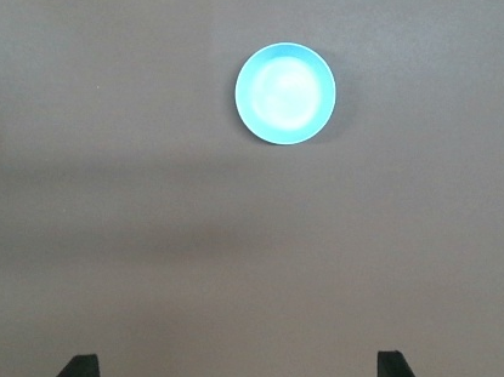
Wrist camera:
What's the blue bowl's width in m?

0.122

